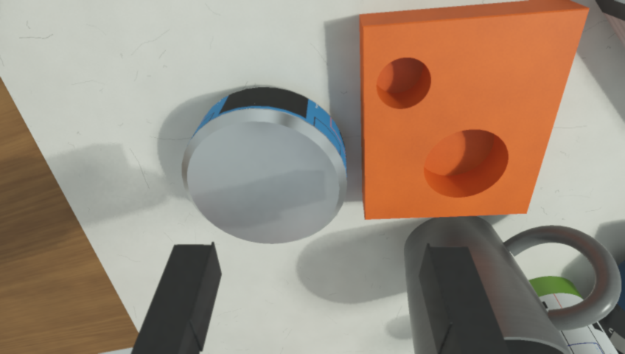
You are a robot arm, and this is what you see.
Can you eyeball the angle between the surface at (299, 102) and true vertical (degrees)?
Approximately 0 degrees
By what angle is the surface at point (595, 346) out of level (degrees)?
Approximately 90 degrees
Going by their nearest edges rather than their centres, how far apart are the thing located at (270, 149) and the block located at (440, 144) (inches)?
Approximately 0.4 inches
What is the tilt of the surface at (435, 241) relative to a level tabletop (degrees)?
Approximately 85 degrees
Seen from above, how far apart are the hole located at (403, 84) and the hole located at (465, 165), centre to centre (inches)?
Approximately 2.2 inches
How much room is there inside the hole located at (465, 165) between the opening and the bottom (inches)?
Approximately 0.8 inches
